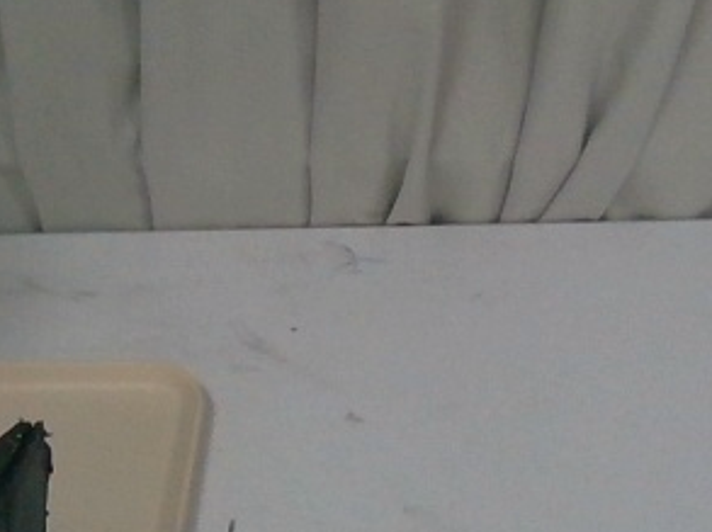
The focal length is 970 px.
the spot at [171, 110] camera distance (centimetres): 55.5
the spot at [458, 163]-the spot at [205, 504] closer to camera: spot at [205, 504]
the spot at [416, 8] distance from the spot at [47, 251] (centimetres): 28.3
